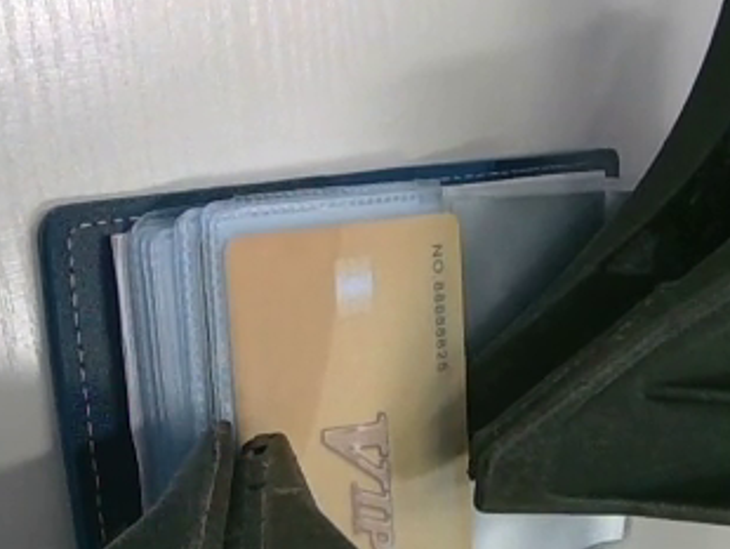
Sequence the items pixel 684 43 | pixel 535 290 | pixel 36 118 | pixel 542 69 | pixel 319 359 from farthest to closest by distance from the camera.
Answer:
1. pixel 684 43
2. pixel 542 69
3. pixel 535 290
4. pixel 319 359
5. pixel 36 118

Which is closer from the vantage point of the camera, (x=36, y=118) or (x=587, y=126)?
(x=36, y=118)

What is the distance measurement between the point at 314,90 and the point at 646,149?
12.7 centimetres

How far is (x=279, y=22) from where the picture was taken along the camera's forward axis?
16.3 cm

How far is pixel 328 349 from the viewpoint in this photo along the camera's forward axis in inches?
6.14

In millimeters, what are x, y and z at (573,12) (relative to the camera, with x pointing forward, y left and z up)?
(230, -49, 62)

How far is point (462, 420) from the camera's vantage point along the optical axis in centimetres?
17.8

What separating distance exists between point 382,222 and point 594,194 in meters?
0.073

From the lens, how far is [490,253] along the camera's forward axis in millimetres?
191

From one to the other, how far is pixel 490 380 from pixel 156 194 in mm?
76

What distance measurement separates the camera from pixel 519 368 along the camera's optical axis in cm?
18.6

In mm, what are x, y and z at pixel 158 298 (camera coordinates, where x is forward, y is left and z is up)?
(140, 32, -4)

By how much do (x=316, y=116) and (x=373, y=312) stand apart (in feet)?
0.126

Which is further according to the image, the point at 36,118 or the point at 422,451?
the point at 422,451

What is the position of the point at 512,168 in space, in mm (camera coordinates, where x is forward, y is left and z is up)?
(214, -33, 24)

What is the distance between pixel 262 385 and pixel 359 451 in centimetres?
2.4

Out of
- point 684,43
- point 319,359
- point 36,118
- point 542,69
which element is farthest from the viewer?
point 684,43

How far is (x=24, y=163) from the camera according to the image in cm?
13.1

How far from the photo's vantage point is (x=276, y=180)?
0.543 feet

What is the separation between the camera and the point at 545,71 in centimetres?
22.4

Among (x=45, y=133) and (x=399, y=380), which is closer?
(x=45, y=133)

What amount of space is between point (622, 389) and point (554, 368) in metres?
0.022

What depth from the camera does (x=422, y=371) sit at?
17.0cm
